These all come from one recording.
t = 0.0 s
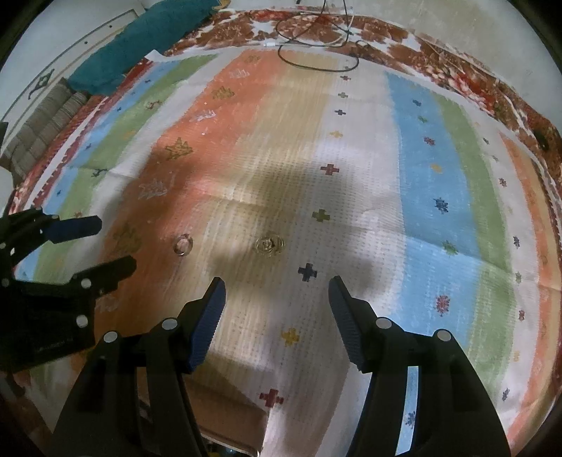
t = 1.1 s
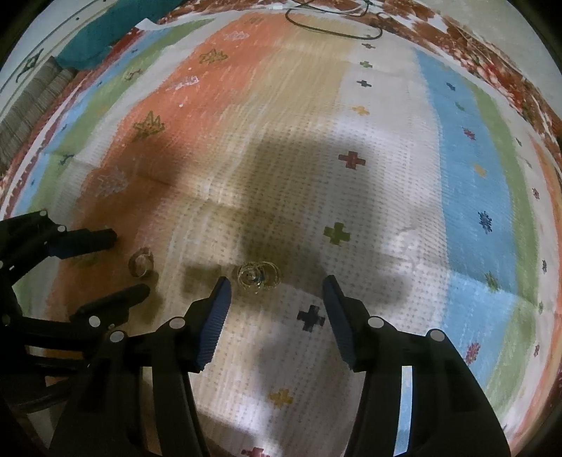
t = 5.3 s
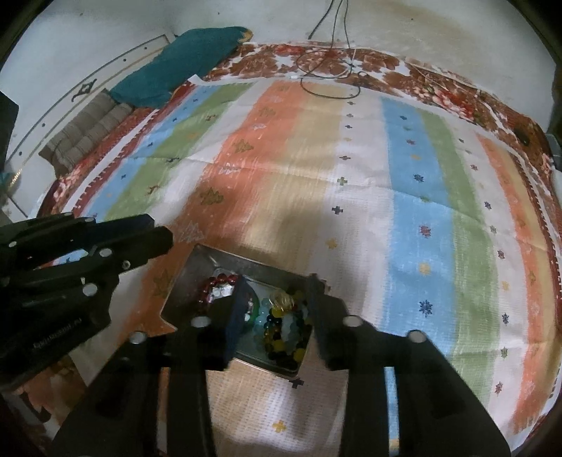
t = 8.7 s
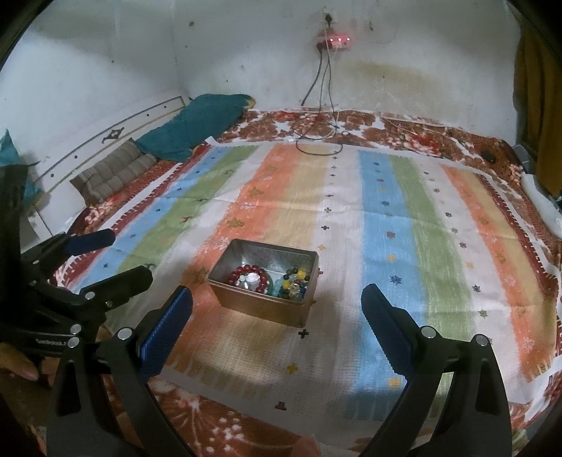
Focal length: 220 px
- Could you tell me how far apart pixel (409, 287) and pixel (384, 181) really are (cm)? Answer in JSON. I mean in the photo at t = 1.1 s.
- {"answer_cm": 7.5}
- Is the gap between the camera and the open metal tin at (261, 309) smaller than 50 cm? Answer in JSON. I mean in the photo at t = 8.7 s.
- {"answer": true}
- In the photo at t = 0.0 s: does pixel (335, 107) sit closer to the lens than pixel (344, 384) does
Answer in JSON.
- {"answer": false}
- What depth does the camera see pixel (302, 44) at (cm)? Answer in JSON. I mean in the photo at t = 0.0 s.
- {"answer_cm": 38.0}
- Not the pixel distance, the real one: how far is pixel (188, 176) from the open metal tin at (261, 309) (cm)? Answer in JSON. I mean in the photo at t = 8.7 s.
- {"answer_cm": 58.3}
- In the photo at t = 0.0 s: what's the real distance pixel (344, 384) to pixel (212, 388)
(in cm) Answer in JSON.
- {"answer_cm": 11.0}
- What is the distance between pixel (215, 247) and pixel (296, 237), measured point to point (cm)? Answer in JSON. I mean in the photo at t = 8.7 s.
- {"answer_cm": 16.1}
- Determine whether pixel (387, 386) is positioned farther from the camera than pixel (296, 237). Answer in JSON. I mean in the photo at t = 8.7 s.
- {"answer": false}
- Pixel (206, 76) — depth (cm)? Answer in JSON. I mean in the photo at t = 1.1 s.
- {"answer_cm": 18.5}
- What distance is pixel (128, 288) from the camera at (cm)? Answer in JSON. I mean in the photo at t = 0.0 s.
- {"answer_cm": 17.1}
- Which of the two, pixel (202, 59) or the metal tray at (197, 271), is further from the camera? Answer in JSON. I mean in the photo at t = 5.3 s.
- {"answer": "pixel (202, 59)"}
